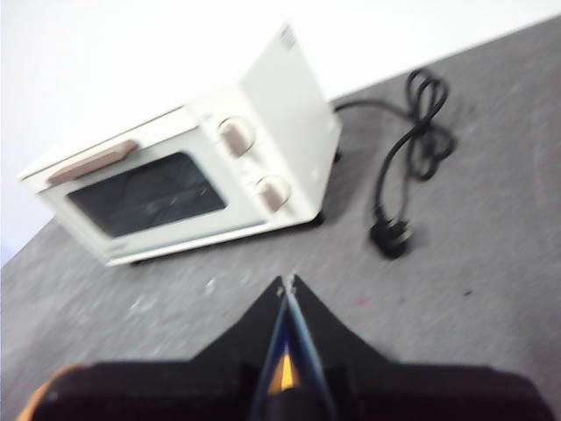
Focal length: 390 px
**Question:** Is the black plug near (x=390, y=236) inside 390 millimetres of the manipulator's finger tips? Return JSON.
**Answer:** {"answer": true}

